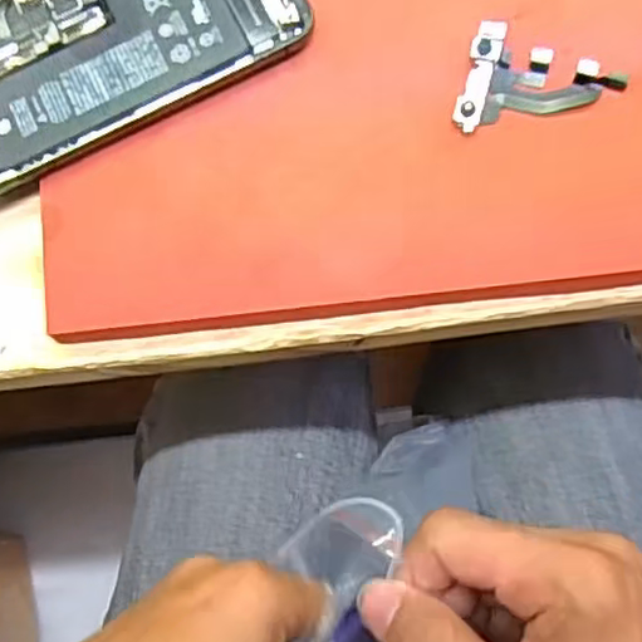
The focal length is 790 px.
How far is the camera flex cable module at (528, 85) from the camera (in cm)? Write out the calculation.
Edges: (464, 79), (627, 79)
Real size ≈ 5.2 cm
Size in the image = 627 − 464 = 163 px
Distance from the camera = focal length × real size ÷ size in the image = 790 × 5.2 ÷ 163 = 25.2 cm
